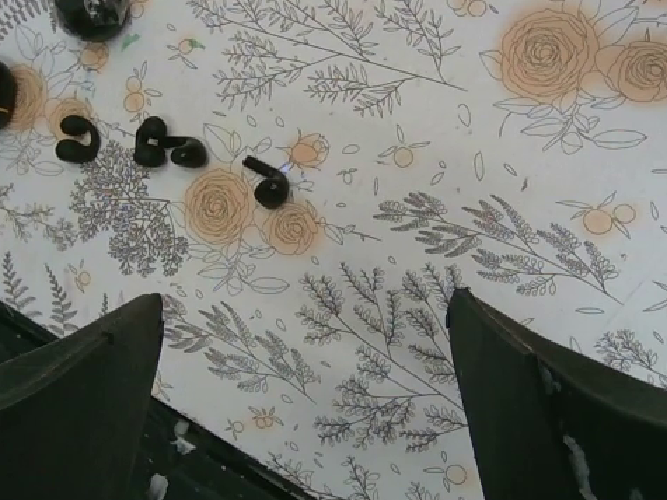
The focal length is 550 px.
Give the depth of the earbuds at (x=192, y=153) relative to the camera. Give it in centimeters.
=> About 27.6 cm.
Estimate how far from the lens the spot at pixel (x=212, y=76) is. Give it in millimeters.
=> About 285 mm.
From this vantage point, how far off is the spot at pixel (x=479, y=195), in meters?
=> About 0.253 m.
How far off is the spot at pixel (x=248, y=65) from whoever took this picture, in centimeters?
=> About 28.0 cm.
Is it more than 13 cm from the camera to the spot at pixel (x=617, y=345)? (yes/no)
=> Yes.
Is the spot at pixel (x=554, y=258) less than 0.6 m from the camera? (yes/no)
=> Yes.
